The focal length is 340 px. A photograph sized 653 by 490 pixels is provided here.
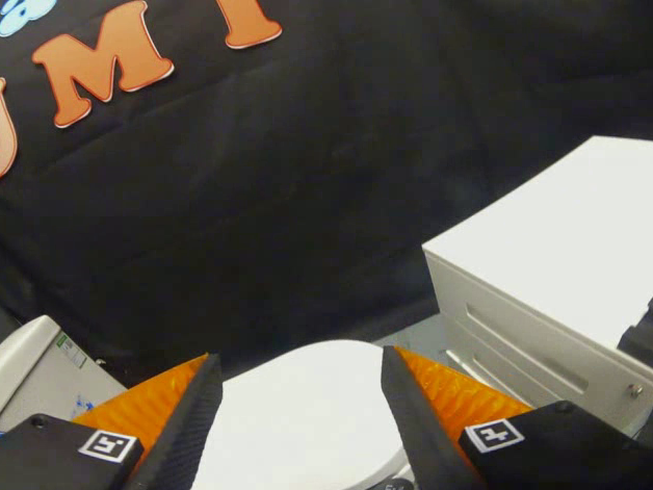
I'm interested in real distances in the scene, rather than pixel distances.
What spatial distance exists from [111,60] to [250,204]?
0.651 meters

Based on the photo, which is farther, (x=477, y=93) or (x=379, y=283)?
(x=379, y=283)

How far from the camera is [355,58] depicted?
0.863m

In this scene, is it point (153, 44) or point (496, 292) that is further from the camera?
point (153, 44)

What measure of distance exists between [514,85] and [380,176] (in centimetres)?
57.3

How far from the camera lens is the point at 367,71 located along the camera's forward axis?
2.898 ft

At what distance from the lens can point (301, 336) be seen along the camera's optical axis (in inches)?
47.42

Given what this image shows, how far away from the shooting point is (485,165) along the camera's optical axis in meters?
1.040

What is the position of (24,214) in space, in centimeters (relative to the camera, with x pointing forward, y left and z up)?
(76.1, 95.3, 8.8)

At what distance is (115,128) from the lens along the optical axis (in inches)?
29.84

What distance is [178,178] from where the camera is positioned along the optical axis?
0.867 m

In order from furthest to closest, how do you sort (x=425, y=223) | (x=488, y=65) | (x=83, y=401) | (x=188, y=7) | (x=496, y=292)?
(x=425, y=223), (x=488, y=65), (x=188, y=7), (x=83, y=401), (x=496, y=292)

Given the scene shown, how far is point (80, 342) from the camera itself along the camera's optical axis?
1.016 m

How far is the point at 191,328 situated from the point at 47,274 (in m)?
0.564

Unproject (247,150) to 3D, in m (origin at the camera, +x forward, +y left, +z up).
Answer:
(0.890, 0.215, 0.299)

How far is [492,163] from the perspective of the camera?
3.362ft

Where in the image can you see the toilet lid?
[299,431]

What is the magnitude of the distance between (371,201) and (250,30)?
0.702 m
